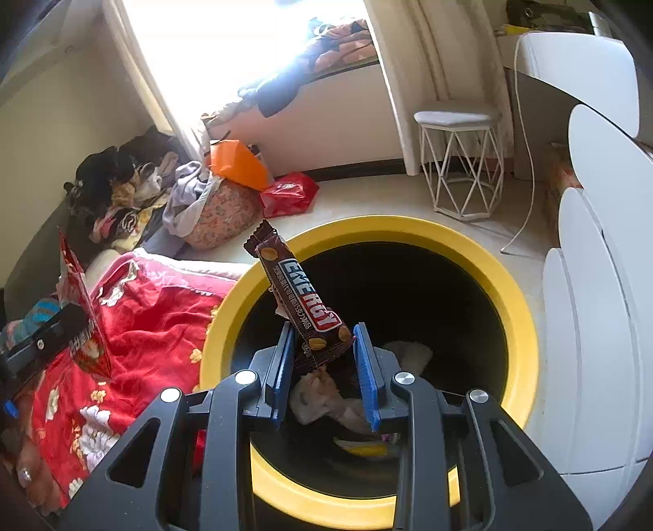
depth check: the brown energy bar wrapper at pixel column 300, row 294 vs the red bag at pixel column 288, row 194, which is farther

the red bag

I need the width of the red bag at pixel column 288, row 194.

about 36.5cm

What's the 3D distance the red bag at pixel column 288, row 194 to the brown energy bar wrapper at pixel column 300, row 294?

about 139.4cm

